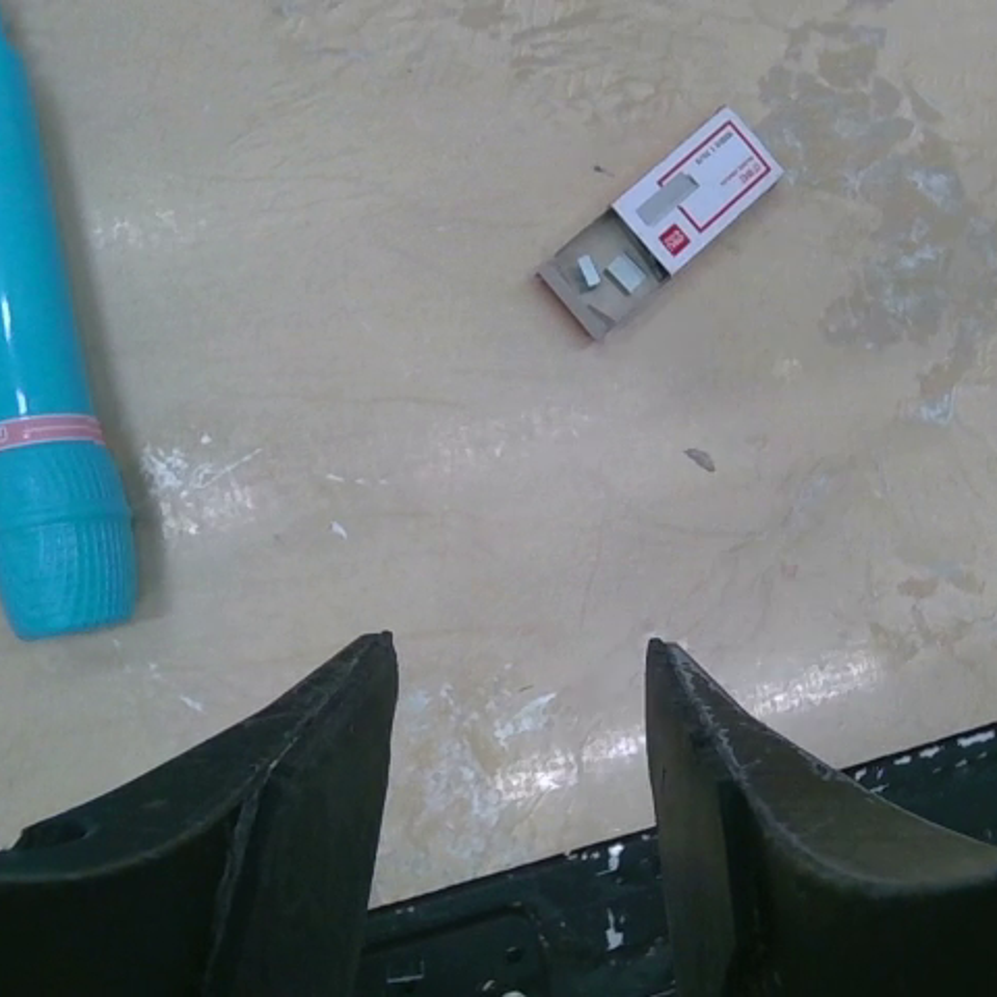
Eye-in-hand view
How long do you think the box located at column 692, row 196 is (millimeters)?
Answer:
105
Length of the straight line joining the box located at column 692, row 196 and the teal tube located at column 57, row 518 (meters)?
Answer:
0.258
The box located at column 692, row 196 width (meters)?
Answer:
0.037
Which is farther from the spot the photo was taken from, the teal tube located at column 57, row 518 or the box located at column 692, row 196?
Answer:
box
